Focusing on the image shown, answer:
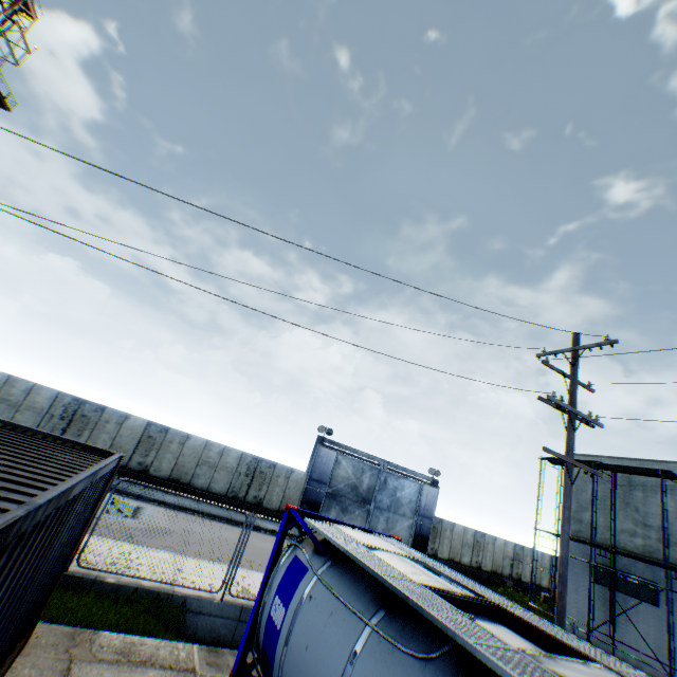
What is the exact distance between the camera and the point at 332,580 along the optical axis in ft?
16.8

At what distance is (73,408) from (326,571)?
20.5 m

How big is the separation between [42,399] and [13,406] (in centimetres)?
127

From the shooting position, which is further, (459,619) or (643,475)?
(643,475)

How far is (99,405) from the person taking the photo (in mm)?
19906

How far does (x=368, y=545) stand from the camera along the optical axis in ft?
19.2

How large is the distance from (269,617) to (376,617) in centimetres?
286

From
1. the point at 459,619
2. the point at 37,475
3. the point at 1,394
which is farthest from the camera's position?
the point at 1,394

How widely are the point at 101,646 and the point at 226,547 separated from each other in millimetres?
9109

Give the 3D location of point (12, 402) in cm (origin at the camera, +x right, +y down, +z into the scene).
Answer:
(-1765, 346, 1831)

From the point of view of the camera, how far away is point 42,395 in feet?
62.0

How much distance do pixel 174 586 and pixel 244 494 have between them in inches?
544

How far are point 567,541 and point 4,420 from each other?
12.2 meters

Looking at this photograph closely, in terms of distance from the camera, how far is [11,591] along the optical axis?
3.02m

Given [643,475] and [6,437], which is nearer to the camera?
[6,437]

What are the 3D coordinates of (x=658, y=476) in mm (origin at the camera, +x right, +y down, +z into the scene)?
(16779, 7239, 17750)

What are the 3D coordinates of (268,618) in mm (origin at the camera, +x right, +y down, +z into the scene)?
(-1231, 4895, 5922)

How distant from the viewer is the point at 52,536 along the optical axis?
375 centimetres

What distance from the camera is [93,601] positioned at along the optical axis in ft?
23.1

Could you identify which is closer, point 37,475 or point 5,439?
point 37,475

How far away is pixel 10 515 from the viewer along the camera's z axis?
2205 millimetres

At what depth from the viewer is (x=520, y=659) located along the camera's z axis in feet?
9.40

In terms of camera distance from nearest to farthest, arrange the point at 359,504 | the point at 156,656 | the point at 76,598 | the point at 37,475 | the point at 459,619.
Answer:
the point at 459,619, the point at 37,475, the point at 156,656, the point at 76,598, the point at 359,504
